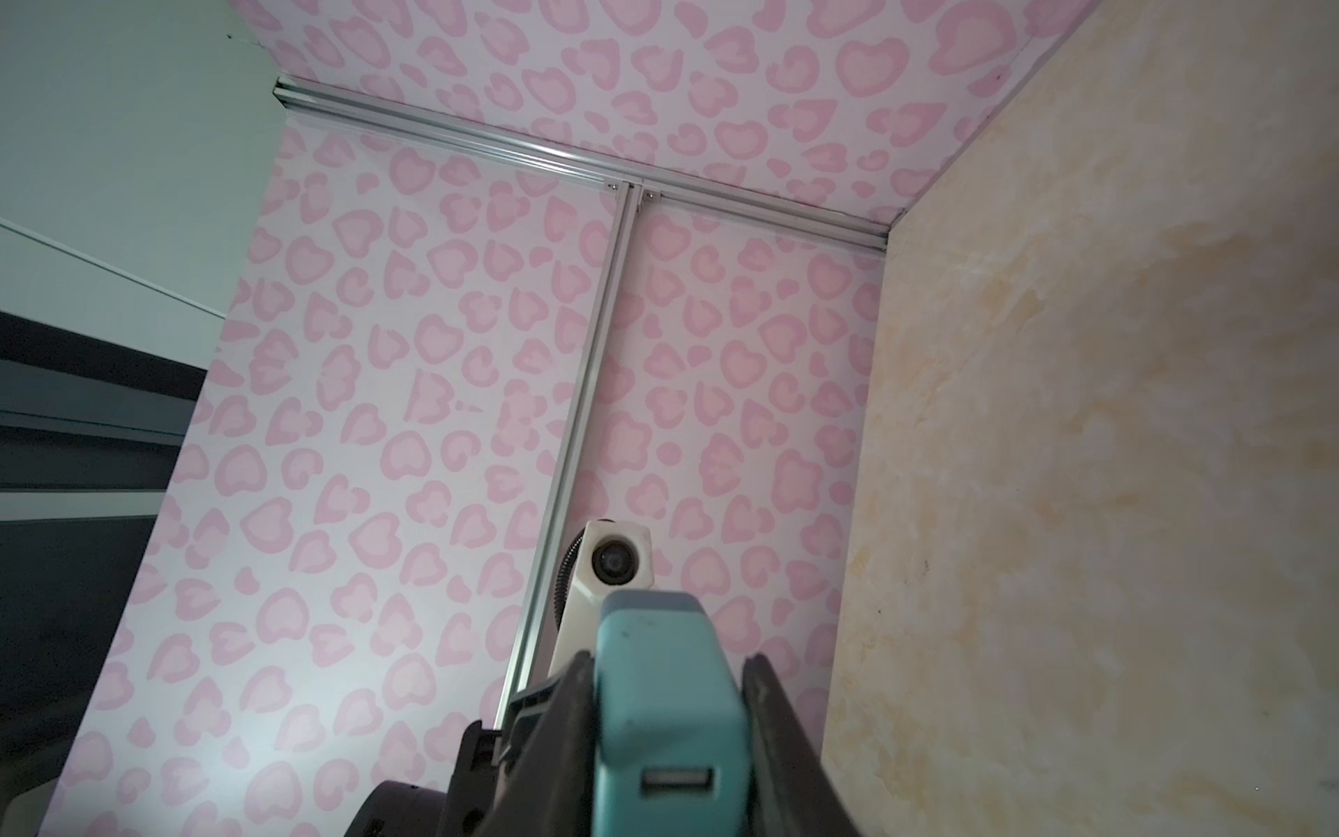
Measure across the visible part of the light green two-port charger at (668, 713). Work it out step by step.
Physical size ≈ 2.4 cm
Opposite edges: (599, 713), (747, 715)
Size in pixels = √((747 - 599)² + (715 - 713)²) = 148 px
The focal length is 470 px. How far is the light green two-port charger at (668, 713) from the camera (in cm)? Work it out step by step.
Distance = focal length × physical size / size in pixels = 470 × 2.4 / 148 = 7.6 cm
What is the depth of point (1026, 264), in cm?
39.0
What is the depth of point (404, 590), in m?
0.655
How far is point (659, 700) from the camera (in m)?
0.077
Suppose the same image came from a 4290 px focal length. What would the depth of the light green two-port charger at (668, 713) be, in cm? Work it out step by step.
Distance = focal length × physical size / size in pixels = 4290 × 2.4 / 148 = 69.6 cm
